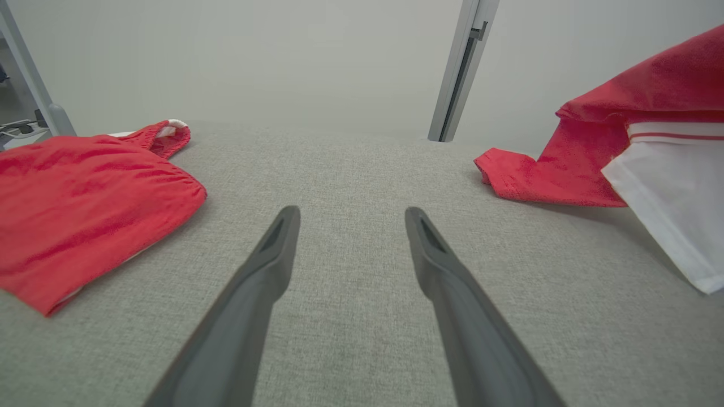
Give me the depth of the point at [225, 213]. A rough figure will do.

9 inches

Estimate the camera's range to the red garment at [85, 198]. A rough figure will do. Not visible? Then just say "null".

8 inches

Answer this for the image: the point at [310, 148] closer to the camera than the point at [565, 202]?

No

